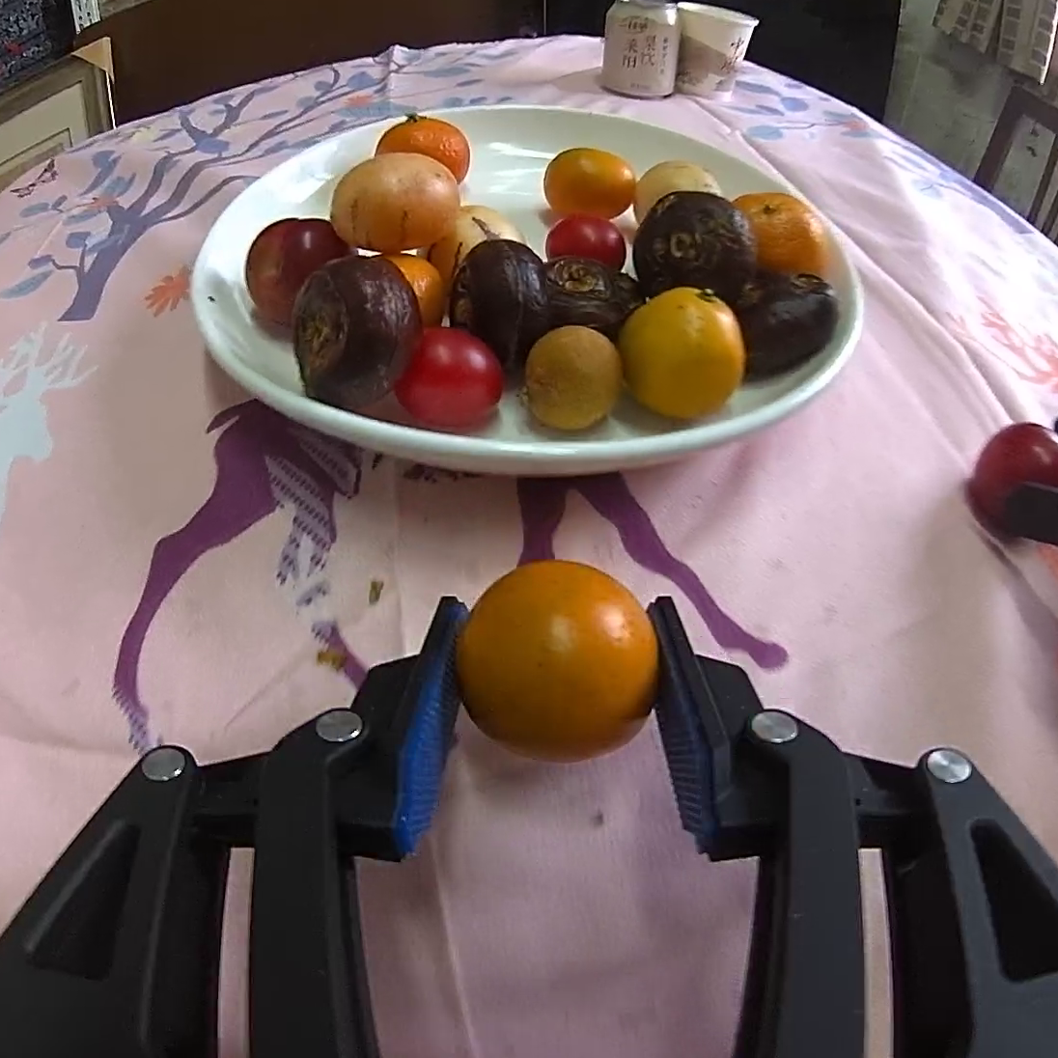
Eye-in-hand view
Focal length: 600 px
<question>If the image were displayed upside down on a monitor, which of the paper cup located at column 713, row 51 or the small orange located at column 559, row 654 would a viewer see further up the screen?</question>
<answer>the small orange</answer>
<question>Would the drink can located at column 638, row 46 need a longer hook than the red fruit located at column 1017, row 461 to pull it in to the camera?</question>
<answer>yes</answer>
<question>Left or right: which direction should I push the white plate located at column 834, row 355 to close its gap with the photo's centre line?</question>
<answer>left</answer>
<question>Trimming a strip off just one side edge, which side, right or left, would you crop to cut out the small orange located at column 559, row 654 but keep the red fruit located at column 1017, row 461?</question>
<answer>left</answer>
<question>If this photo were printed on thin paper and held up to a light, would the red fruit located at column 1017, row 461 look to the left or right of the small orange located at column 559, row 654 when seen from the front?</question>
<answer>right</answer>
